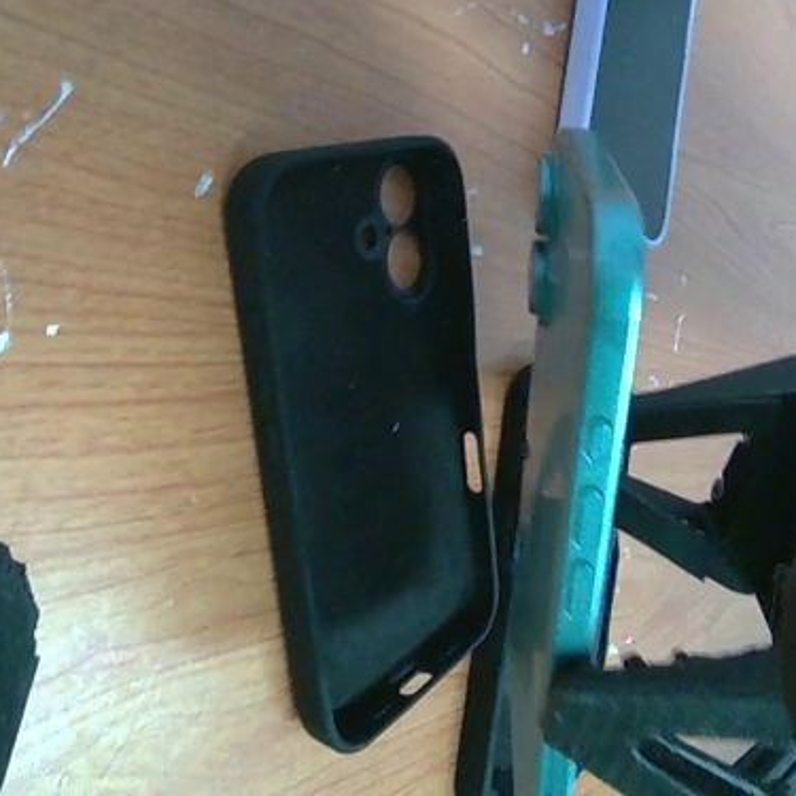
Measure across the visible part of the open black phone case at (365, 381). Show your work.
Physical span ≈ 15.3 cm
Edge pixels: (335, 144), (408, 709)
Apparent span = √((408 − 335)² + (709 − 144)²) = 570 px
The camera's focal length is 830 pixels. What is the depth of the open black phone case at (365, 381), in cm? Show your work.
Distance from the camera = focal length × physical span ÷ apparent span = 830 × 15.3 ÷ 570 = 22.3 cm
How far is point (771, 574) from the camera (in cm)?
21.9
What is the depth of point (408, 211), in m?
0.230
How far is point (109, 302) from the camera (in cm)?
16.3
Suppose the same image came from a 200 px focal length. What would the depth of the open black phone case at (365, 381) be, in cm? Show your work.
Distance from the camera = focal length × physical span ÷ apparent span = 200 × 15.3 ÷ 570 = 5.4 cm
